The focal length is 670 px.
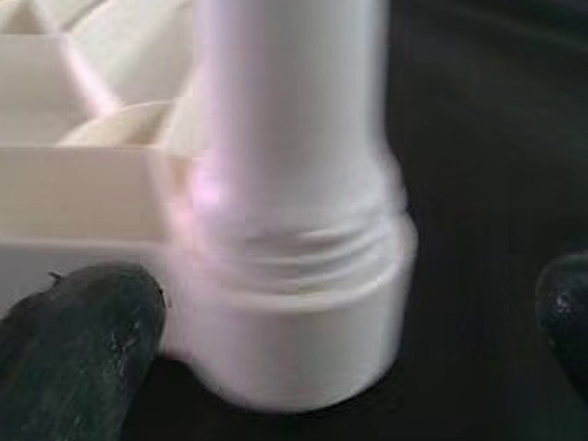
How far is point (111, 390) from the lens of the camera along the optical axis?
8.0 cm

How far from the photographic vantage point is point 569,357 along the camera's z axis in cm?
9.1

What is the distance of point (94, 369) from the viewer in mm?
76

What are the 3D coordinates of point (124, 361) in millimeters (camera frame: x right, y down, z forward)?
(-22, 18, 85)

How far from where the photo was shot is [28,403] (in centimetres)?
6.4

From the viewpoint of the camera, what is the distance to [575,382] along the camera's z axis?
9.0cm

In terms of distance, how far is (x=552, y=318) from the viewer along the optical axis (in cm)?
9.4

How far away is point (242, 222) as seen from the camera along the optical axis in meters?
0.137

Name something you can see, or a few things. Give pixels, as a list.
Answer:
- blurred leg socket (290, 278)

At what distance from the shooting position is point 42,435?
0.211 ft
